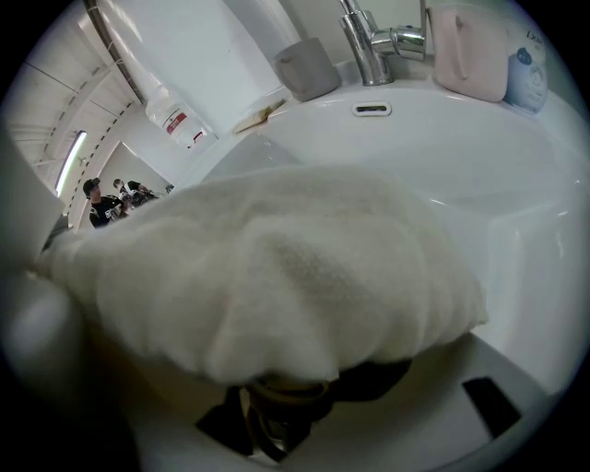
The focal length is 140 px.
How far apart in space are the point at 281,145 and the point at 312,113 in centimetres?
12.6

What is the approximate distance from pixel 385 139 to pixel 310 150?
6.04 inches

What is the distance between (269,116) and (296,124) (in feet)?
0.288

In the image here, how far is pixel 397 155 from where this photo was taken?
0.506 ft

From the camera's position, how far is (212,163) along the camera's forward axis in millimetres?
317

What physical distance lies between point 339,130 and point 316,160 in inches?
3.54

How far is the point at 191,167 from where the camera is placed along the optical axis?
1.333 feet

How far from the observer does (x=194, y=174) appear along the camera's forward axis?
1.182ft

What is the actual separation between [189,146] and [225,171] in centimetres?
108.7

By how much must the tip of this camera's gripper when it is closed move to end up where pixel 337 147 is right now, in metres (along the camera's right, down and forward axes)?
(0.084, -0.201, 0.112)

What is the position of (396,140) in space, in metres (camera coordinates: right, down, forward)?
(0.137, -0.121, 0.141)

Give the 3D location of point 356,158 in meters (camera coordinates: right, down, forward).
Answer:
(0.105, -0.124, 0.207)

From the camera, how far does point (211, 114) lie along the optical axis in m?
0.640

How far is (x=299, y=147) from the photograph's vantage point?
11.02 inches

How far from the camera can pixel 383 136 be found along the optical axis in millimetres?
151

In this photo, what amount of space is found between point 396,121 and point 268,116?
0.271 meters

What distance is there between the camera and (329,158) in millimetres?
247

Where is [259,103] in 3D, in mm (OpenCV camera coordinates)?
(-116, -425, 359)

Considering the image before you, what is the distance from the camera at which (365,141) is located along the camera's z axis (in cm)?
17.5
